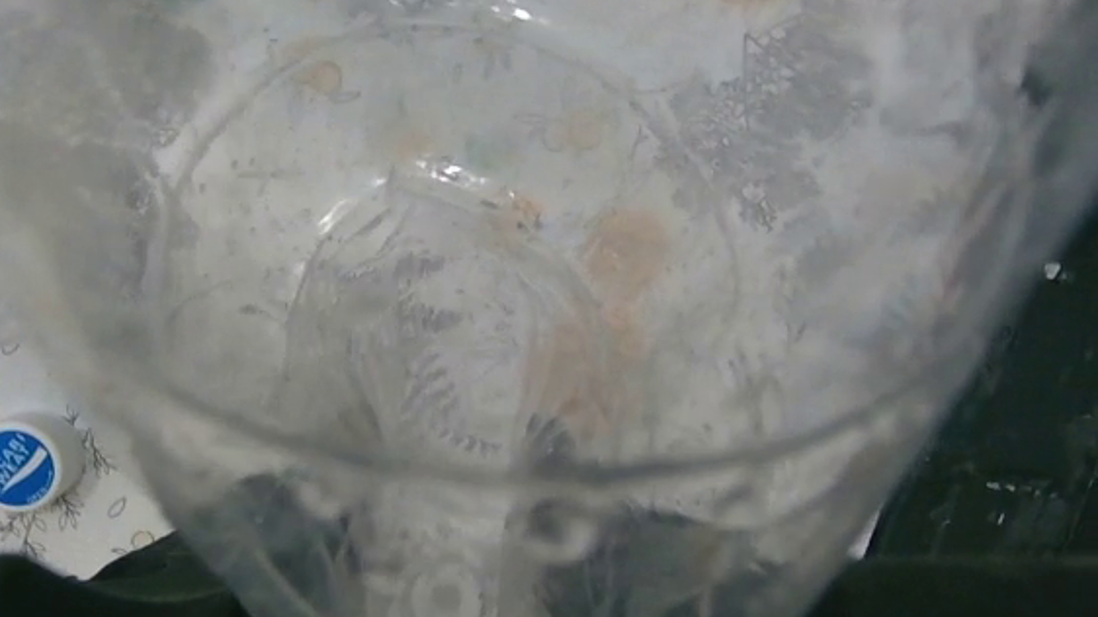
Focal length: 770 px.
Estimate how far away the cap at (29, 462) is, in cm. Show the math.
Physical size ~ 3.0 cm
Edges: (29, 412), (29, 510)
Size in pixels = 510 - 412 = 98 px
Depth = focal length * physical size / size in pixels = 770 * 3.0 / 98 = 23.6 cm
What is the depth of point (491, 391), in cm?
25.0
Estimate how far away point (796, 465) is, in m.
0.265
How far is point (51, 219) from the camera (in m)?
0.240
